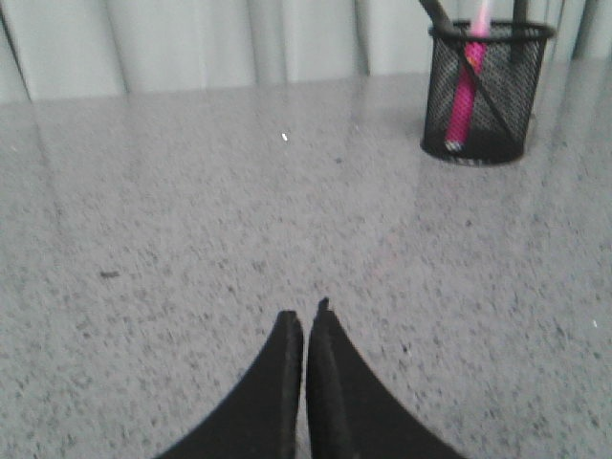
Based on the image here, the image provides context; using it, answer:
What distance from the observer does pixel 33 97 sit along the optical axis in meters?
0.56

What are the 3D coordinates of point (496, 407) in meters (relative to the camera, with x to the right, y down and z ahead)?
(0.068, 0.071, 0.170)

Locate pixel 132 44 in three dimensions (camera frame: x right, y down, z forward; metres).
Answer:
(-0.210, -0.200, 0.574)

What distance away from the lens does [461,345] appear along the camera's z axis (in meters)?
0.20

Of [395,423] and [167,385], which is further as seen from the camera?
[167,385]

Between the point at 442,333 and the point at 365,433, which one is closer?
the point at 365,433

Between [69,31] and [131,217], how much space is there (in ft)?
1.13

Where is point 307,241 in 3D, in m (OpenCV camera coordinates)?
(0.000, 0.018, 0.270)

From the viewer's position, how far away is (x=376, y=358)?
7.56 inches

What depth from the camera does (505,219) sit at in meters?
0.28

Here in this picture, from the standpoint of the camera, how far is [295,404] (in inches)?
2.93

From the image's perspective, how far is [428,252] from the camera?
25.6 centimetres

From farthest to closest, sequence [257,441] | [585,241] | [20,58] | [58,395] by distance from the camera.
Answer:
1. [20,58]
2. [585,241]
3. [58,395]
4. [257,441]

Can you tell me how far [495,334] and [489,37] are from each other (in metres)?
0.20

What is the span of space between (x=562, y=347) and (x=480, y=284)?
46 mm

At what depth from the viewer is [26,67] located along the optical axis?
1.772ft

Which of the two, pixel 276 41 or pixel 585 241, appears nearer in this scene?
pixel 585 241

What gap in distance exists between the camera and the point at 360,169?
353 millimetres

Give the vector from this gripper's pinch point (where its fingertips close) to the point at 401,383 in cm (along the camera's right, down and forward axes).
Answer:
(3.6, 3.3, 6.4)

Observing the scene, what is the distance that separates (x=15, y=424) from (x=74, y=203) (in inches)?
7.04

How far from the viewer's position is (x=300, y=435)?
16.3cm

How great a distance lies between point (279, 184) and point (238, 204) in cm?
3.9

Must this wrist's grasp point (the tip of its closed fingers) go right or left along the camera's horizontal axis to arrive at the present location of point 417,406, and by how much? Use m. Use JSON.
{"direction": "right", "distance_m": 0.040}

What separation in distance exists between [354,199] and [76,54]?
1.356ft

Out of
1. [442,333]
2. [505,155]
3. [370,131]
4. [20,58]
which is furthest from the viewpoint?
[20,58]

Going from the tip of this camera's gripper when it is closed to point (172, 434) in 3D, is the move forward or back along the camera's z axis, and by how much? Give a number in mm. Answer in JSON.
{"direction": "forward", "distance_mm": 48}

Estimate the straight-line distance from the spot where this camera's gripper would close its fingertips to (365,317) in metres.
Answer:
0.10
